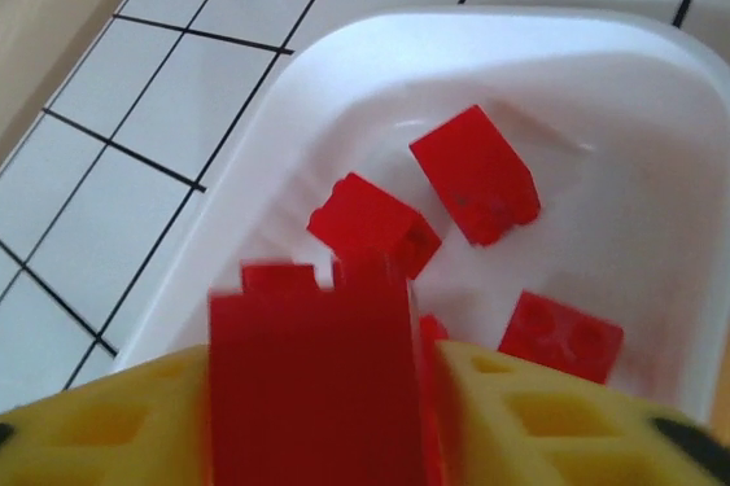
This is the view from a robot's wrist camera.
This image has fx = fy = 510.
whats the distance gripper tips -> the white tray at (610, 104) About 142 mm.
